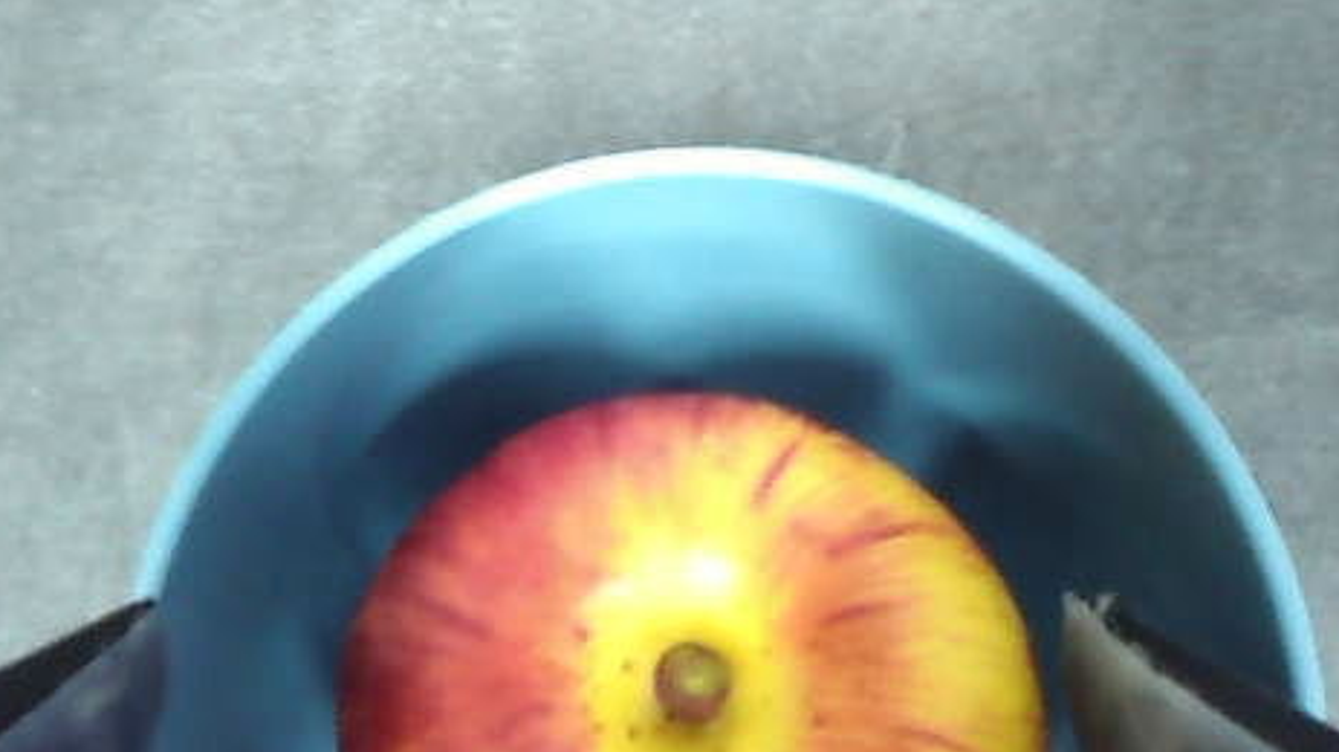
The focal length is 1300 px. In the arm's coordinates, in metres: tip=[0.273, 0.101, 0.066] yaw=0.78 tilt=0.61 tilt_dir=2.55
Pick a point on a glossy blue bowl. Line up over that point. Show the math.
Glossy blue bowl: pixel (556, 273)
Where the gripper would land: (632, 635)
Error right in the image ~ -0.011 m
Error up in the image ~ 0.043 m
Image right, in the arm's axes = (cos(yaw), sin(yaw)) = (cos(0.78), sin(0.78)) = (0.711, 0.703)
Image up, in the arm's axes = (-sin(yaw), cos(yaw)) = (-0.703, 0.711)
Move = error right * image right + error up * image up = -0.011 * (0.711, 0.703) + 0.043 * (-0.703, 0.711) = (-0.038, 0.023) m
Target = tip + move = (0.273, 0.101) + (-0.038, 0.023) = (0.235, 0.124) m
Length of the move = sqrt((-0.038)**2 + 0.023**2) = 0.044 m
Lined up before the move (within 0.02 m)? 0.044 >= 0.02, so no
